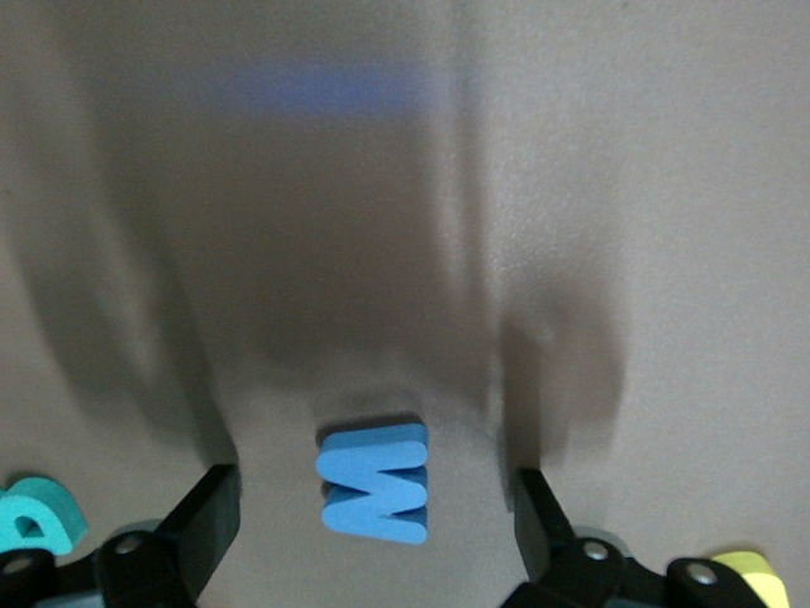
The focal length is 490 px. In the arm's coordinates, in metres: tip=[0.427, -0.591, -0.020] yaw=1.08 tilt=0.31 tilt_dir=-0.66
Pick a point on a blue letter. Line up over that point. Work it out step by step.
Blue letter: at (372, 483)
Where the gripper would land: (378, 494)
Gap right in the picture: about 0.001 m
Gap up in the picture: about 0.021 m
Picture right, in the arm's axes = (cos(yaw), sin(yaw)) = (cos(1.08), sin(1.08)) = (0.471, 0.882)
Picture up, in the arm's axes = (-sin(yaw), cos(yaw)) = (-0.882, 0.471)
Move = gap right * picture right + gap up * picture up = 0.001 * (0.471, 0.882) + 0.021 * (-0.882, 0.471) = (-0.018, 0.011) m
New position = tip + move = (0.427, -0.591) + (-0.018, 0.011) = (0.409, -0.580) m
Length of the move = sqrt((-0.018)^2 + 0.011^2) = 0.021 m
Already lined up (within 0.02 m)? 0.021 >= 0.02, so no
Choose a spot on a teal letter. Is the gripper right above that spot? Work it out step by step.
Teal letter: at (31, 512)
Where the gripper would land: (378, 494)
Gap right in the picture: about -0.106 m
Gap up in the picture: about 0.007 m (as if seen from straight overhead; perspective puts the point's pixel below the landing spot)
Picture right, in the arm's axes = (cos(yaw), sin(yaw)) = (cos(1.08), sin(1.08)) = (0.471, 0.882)
Picture up, in the arm's axes = (-sin(yaw), cos(yaw)) = (-0.882, 0.471)
Move = gap right * picture right + gap up * picture up = -0.106 * (0.471, 0.882) + 0.007 * (-0.882, 0.471) = (-0.056, -0.090) m
New position = tip + move = (0.427, -0.591) + (-0.056, -0.090) = (0.371, -0.681) m
Length of the move = sqrt((-0.056)^2 + (-0.090)^2) = 0.106 m
Lined up (within 0.02 m)? 0.106 >= 0.02, so no
